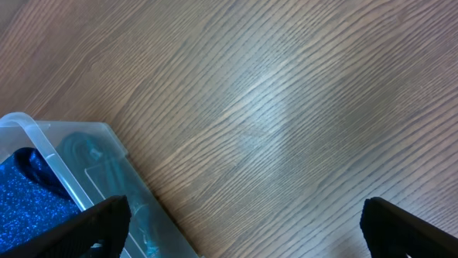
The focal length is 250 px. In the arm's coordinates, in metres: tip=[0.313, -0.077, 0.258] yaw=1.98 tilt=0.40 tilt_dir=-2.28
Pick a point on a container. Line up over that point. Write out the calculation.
Container: at (80, 146)
Spot straight below the gripper: (280, 128)
Error right in the picture ≈ -0.267 m
Error up in the picture ≈ -0.025 m
Picture right, in the arm's axes = (cos(yaw), sin(yaw)) = (cos(1.98), sin(1.98)) = (-0.398, 0.917)
Picture up, in the arm's axes = (-sin(yaw), cos(yaw)) = (-0.917, -0.398)
Move = error right · picture right + error up · picture up = -0.267 · (-0.398, 0.917) + (-0.025) · (-0.917, -0.398) = (0.129, -0.235) m
Goal = tip + move = (0.313, -0.077) + (0.129, -0.235) = (0.442, -0.312) m
Length of the move = √(0.129² + (-0.235)²) = 0.268 m
Already lined up (within 0.02 m)? 0.268 ≥ 0.02, so no
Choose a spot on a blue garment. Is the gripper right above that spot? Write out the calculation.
Blue garment: at (39, 207)
Spot straight below the gripper: (280, 128)
Error right in the picture ≈ -0.283 m
Error up in the picture ≈ -0.091 m
Picture right, in the arm's axes = (cos(yaw), sin(yaw)) = (cos(1.98), sin(1.98)) = (-0.398, 0.917)
Picture up, in the arm's axes = (-sin(yaw), cos(yaw)) = (-0.917, -0.398)
Move = error right · picture right + error up · picture up = -0.283 · (-0.398, 0.917) + (-0.091) · (-0.917, -0.398) = (0.196, -0.223) m
Goal = tip + move = (0.313, -0.077) + (0.196, -0.223) = (0.509, -0.300) m
Length of the move = √(0.196² + (-0.223)²) = 0.297 m
Lined up (within 0.02 m)? 0.297 ≥ 0.02, so no
